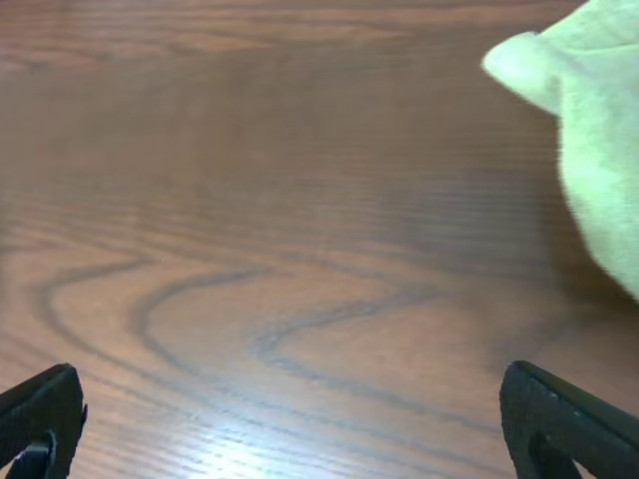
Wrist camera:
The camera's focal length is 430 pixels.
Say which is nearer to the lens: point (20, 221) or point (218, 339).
point (218, 339)
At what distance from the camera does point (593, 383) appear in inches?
about 8.6in
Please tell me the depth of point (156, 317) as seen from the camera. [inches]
about 11.4in
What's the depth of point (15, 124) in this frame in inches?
about 15.1in
